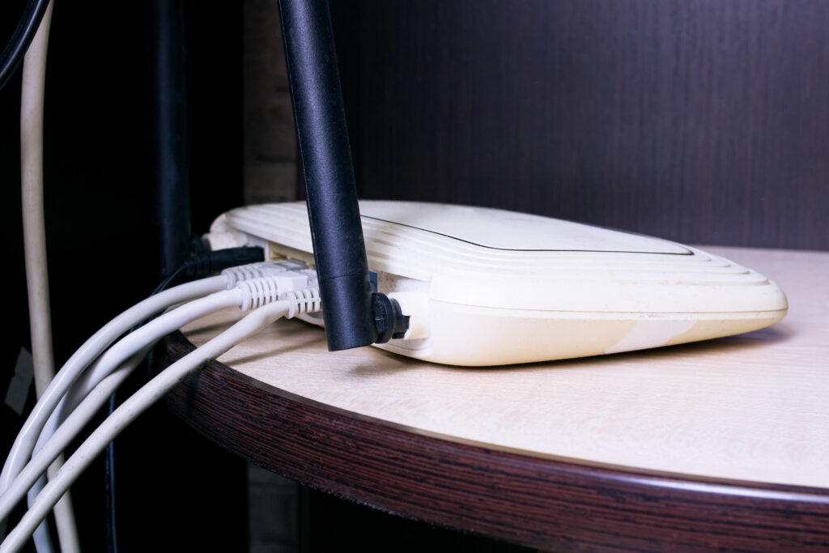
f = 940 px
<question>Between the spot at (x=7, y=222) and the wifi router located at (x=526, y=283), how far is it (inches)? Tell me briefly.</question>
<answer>Best guess: 9.3 in.</answer>
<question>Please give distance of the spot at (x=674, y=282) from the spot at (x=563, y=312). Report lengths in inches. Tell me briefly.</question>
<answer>They're about 1.9 in apart.</answer>
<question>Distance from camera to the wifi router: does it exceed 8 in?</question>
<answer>Yes.</answer>
